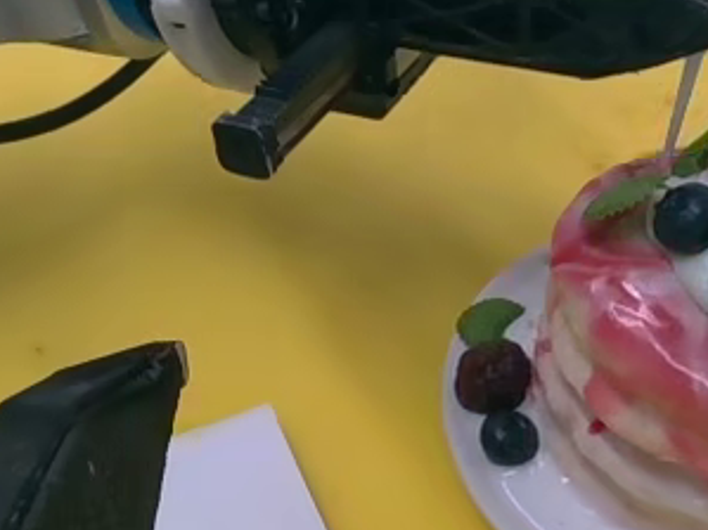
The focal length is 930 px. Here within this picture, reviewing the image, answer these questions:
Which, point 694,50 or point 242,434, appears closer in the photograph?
point 694,50

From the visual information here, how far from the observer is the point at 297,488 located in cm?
22.7

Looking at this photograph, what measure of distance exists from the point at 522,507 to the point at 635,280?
6.4 cm

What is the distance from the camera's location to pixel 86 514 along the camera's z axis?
0.250 ft

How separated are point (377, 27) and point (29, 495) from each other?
155 mm

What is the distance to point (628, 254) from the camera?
0.616 feet

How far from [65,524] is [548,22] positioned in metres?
0.15

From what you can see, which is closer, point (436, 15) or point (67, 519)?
point (67, 519)

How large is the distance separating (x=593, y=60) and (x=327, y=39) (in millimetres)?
57

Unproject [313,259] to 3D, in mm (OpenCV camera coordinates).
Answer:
(-12, -2, 283)

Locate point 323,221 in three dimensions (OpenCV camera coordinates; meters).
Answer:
(-0.009, -0.014, 0.294)

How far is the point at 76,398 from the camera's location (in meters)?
0.08

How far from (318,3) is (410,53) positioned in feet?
0.08

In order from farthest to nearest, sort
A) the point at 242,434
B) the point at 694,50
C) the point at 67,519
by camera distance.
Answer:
the point at 242,434 > the point at 694,50 > the point at 67,519

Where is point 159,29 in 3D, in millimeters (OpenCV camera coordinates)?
(-44, -54, 214)

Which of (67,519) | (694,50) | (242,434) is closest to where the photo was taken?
(67,519)

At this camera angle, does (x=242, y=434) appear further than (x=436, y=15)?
Yes

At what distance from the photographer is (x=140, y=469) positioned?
9.0 centimetres

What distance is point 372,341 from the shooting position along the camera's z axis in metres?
0.26

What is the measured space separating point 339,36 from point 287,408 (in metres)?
0.10

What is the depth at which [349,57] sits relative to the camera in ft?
0.67

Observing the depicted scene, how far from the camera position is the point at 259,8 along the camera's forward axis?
0.666 ft

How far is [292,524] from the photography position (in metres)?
0.22
